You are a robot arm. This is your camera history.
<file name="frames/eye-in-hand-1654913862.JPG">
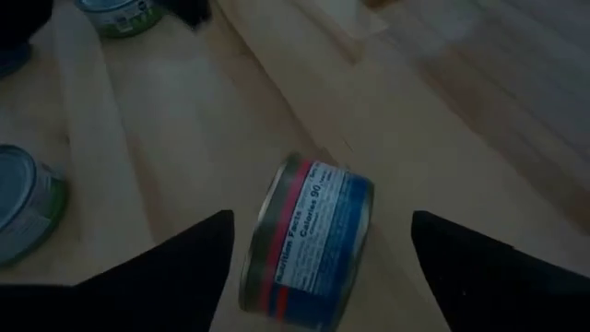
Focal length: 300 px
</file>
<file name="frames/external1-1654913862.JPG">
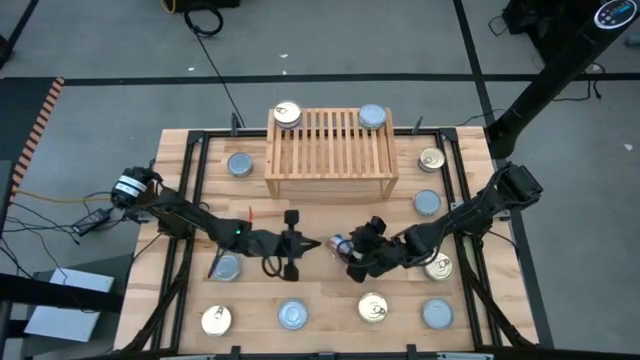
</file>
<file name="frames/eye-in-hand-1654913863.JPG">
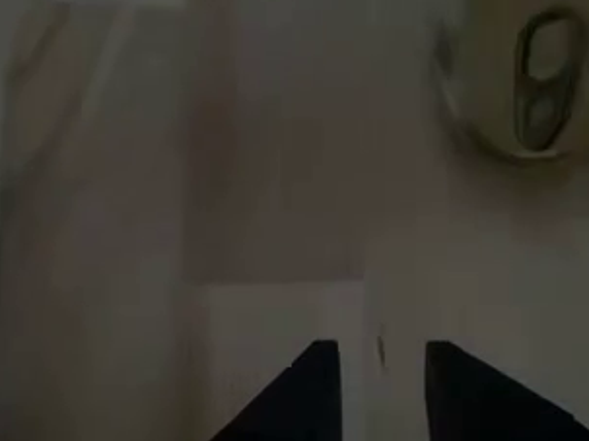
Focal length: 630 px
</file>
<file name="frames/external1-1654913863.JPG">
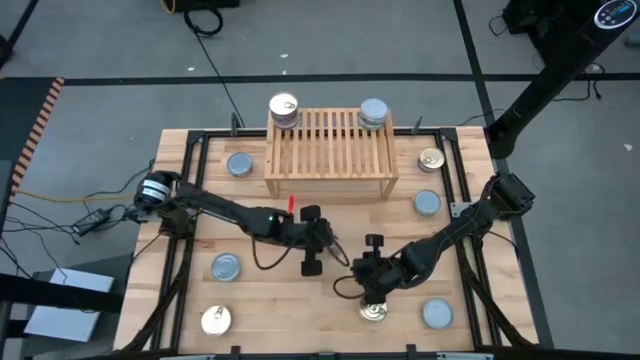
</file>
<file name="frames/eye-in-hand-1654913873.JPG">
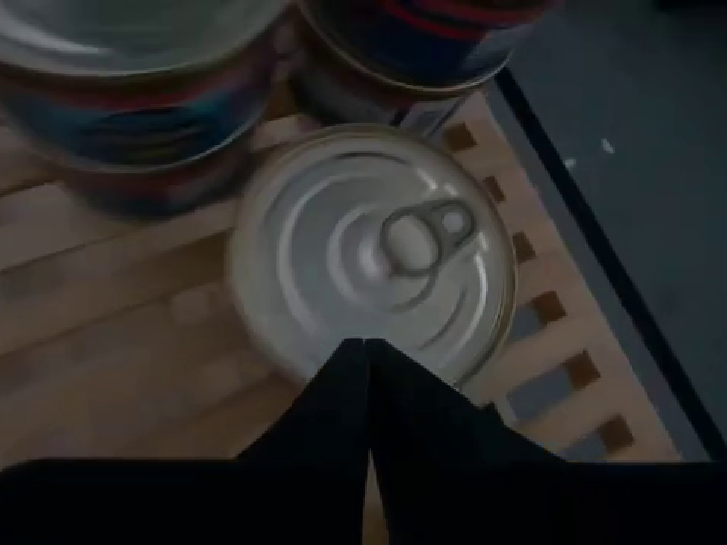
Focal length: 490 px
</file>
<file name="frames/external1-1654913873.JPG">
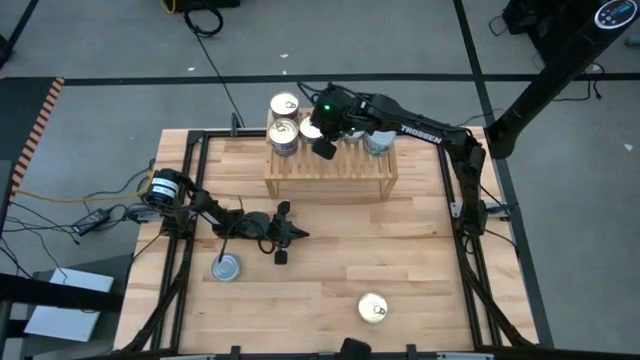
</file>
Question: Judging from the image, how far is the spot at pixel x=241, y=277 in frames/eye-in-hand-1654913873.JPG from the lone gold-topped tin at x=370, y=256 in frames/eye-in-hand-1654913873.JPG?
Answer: About 36 mm.

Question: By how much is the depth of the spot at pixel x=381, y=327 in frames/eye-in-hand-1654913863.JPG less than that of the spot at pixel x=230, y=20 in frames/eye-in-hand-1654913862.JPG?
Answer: 159 mm.

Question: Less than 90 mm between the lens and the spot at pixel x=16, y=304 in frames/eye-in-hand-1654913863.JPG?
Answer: Nope.

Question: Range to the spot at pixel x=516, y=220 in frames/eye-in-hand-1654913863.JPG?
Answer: About 183 mm.

